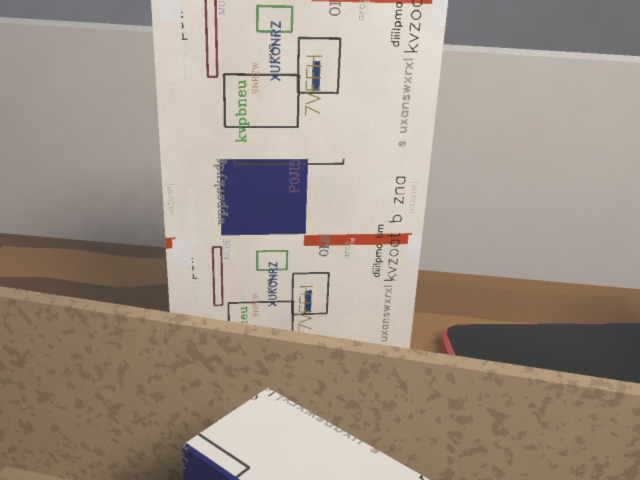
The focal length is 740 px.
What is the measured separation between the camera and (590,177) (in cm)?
49.6

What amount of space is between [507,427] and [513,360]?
4.69 inches

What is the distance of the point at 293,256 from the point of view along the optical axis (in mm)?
243

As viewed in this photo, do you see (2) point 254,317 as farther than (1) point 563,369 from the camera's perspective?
No

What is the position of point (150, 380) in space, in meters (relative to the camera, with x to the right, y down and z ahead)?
(-0.053, 0.044, 0.231)

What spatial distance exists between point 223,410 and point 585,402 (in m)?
0.107

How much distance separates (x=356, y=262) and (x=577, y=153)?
29.8 cm

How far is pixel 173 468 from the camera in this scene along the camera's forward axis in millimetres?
246

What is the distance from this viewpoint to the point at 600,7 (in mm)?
3381

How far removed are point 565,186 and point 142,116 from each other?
29.6 centimetres

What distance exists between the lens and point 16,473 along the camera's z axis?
26.0 centimetres

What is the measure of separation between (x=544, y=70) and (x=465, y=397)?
0.319 metres

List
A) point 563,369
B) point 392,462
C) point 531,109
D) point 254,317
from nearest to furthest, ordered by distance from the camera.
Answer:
point 392,462
point 254,317
point 563,369
point 531,109

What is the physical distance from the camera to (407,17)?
0.213 meters

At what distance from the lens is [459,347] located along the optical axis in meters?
0.332

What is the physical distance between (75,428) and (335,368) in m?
0.096

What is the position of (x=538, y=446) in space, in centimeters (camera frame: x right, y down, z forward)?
(6.3, 5.9, 21.1)

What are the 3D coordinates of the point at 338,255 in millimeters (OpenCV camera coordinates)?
(6, 5, 245)

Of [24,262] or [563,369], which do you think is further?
[24,262]

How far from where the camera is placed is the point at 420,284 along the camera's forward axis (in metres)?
0.400

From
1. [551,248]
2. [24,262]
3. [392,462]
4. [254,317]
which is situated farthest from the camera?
[551,248]

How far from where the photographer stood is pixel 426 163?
0.234 m
